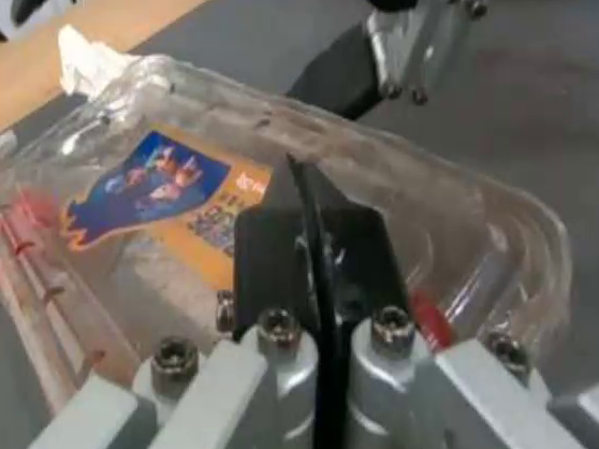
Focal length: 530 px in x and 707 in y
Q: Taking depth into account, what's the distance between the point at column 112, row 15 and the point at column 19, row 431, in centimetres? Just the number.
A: 43.5
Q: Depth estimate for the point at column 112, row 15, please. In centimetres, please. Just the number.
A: 52.9
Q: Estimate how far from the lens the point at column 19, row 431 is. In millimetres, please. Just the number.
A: 167
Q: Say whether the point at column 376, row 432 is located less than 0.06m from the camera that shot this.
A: no
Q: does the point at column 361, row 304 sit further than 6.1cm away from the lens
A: yes
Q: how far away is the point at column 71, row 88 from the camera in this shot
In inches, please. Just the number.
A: 11.7
